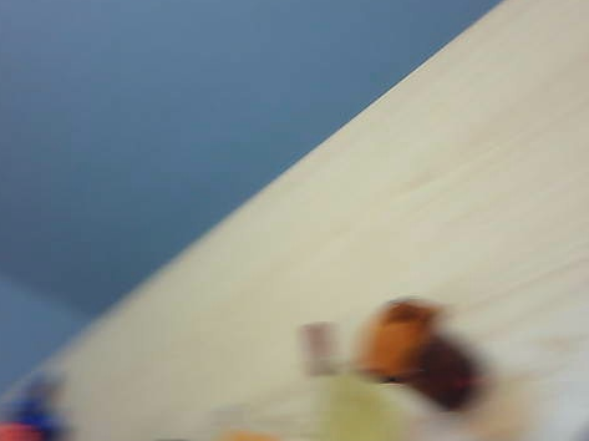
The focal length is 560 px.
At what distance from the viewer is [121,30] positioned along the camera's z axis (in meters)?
1.674

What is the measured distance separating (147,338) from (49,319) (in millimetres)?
1973

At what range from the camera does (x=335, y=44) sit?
5.545 ft

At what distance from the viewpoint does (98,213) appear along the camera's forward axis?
217.6 centimetres

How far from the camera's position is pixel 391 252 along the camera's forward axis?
50.7 cm

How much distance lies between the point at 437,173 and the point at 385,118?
153 mm

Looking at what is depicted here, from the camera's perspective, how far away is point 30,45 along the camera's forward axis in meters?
1.708

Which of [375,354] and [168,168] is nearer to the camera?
[375,354]

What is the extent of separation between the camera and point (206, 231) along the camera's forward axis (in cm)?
224.5

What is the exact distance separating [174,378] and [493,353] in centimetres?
41.8

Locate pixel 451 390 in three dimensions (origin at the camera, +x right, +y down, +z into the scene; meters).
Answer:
(0.101, 0.109, 0.357)

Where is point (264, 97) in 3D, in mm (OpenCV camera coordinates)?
(-94, -386, 1817)

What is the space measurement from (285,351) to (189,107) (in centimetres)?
143.6

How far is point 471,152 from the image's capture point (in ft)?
1.666

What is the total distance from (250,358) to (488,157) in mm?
301

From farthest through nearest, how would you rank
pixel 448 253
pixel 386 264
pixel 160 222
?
pixel 160 222
pixel 386 264
pixel 448 253

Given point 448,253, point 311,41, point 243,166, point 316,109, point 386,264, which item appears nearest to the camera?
point 448,253

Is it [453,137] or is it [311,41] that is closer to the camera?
[453,137]

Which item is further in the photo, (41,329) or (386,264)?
(41,329)

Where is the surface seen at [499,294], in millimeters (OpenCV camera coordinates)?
(145, 52, 392)

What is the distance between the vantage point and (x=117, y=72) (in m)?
1.765

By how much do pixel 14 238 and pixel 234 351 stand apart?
1.962m

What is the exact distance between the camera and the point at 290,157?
77.93 inches
